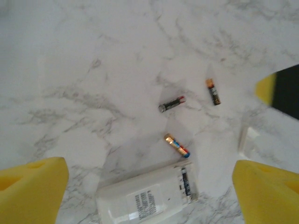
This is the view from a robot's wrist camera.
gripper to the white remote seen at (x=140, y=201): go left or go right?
left

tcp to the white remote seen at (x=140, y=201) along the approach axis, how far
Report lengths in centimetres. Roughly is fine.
5 cm

